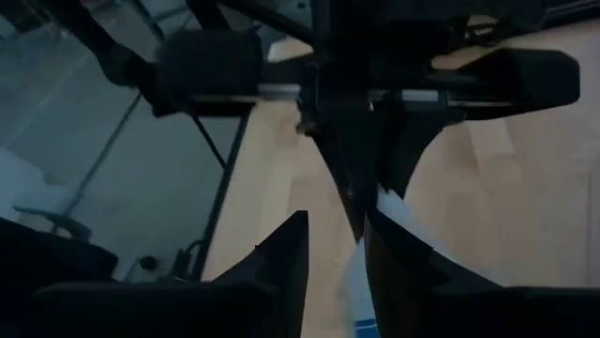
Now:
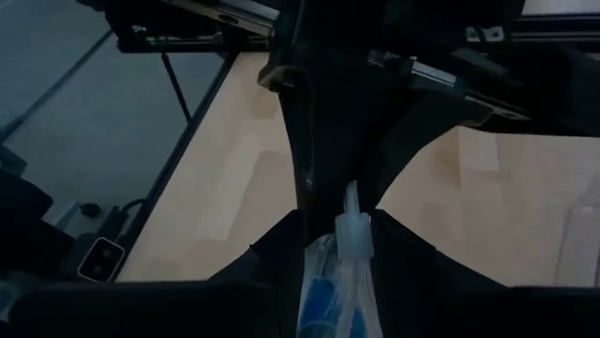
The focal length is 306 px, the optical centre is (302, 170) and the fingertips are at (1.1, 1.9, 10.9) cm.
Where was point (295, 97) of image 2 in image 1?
[325, 136]
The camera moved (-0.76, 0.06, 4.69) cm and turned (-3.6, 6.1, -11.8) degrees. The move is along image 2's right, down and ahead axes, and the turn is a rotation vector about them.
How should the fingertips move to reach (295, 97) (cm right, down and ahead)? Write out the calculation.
Same point in image 1: (325, 136)
Lens distortion: small
Without the rotation = (325, 136) rotated by (3.6, -6.1, 11.8) degrees = (301, 119)
Disparity in y = 119 - 97 = 22 px
Pixels from centre = 119 - 170 = -51 px
Depth = (focal length * move down - pixels from centre * move ahead) / disparity = (306 * 0.06 - (-51) * 4.69) / 22 = (18.36 - (-239.19)) / 22 = 257.55 / 22 = 11.7 cm
Right of the camera = (x - centre x) * depth / focal length = (295 - 302) * 11.7 / 306 = -0.3 cm
Down from the camera = (y - centre y) * depth / focal length = (97 - 170) * 11.7 / 306 = -2.8 cm
Offset = (right, down, depth) - fingertips = (-0.3, -2.8, 11.7) - (1.1, 1.9, 10.9) = (-1.4, -4.7, 0.8) cm
Between the fingers? no
